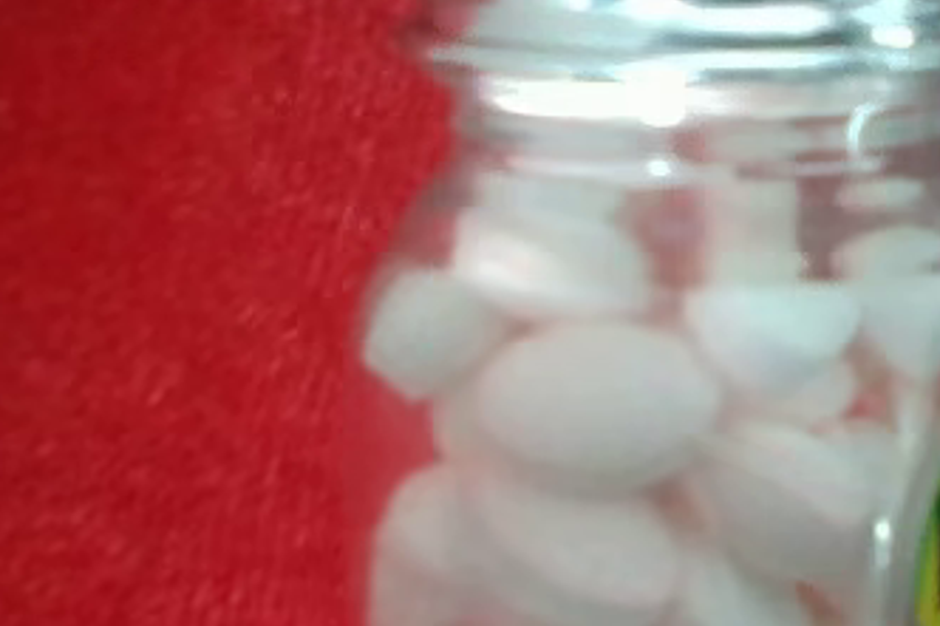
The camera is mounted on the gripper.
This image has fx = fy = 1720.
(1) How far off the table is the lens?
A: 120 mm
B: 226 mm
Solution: B: 226 mm
